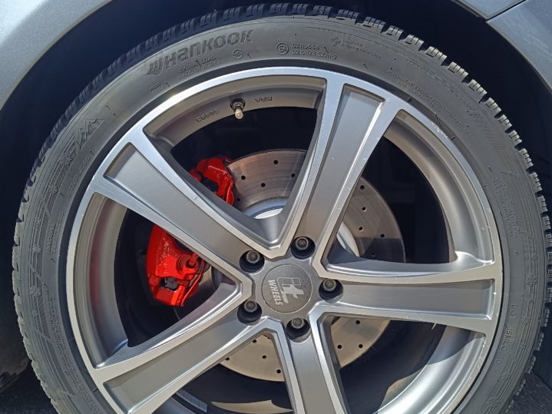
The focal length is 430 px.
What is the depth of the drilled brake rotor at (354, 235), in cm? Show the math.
Opposite edges: (283, 149), (283, 381)
Physical size: about 32.8 cm
Size in pixels = 381 - 149 = 232 px
Depth = focal length * physical size / size in pixels = 430 * 32.8 / 232 = 60.8 cm
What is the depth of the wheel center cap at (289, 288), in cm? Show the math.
Opposite edges: (261, 288), (311, 288)
Physical size: about 6.2 cm
Size in pixels = 311 - 261 = 50 px
Depth = focal length * physical size / size in pixels = 430 * 6.2 / 50 = 53.3 cm
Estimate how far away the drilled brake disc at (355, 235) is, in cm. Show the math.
Opposite edges: (282, 150), (282, 381)
Physical size: about 32.7 cm
Size in pixels = 381 - 150 = 231 px
Depth = focal length * physical size / size in pixels = 430 * 32.7 / 231 = 60.9 cm
